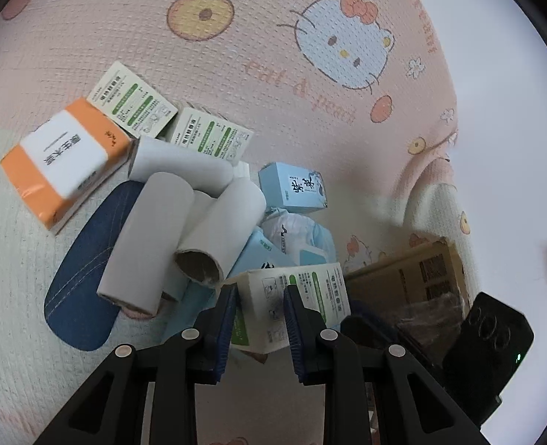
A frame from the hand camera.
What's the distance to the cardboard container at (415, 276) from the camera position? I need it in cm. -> I'd say 24.9 cm.
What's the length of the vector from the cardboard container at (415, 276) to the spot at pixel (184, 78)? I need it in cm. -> approx 37.6 cm
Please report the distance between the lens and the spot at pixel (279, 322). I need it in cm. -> The camera is 11.9 cm from the spot at pixel (279, 322).
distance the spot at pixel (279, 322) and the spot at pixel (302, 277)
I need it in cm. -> That's roughly 3.4 cm.
